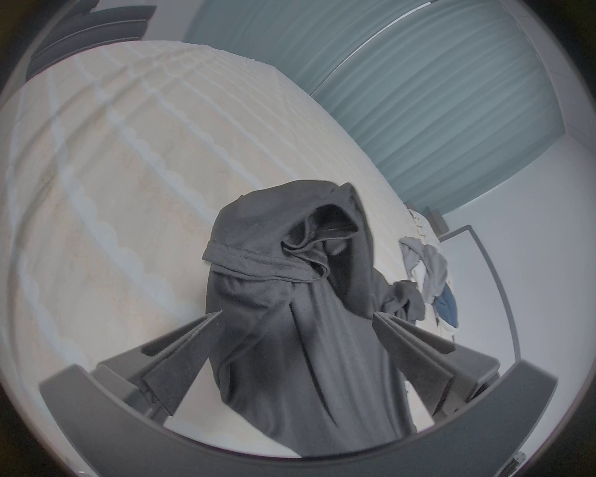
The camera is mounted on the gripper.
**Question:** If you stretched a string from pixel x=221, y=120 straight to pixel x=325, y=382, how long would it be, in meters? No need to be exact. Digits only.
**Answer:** 0.35

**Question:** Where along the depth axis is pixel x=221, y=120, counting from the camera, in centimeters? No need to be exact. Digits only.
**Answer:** 19

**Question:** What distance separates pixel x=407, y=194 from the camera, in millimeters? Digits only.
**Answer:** 1361

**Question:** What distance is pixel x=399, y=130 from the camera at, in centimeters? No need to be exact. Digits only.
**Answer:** 102

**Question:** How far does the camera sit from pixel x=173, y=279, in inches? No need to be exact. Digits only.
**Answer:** 4

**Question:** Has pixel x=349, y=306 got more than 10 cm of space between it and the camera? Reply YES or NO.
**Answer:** YES

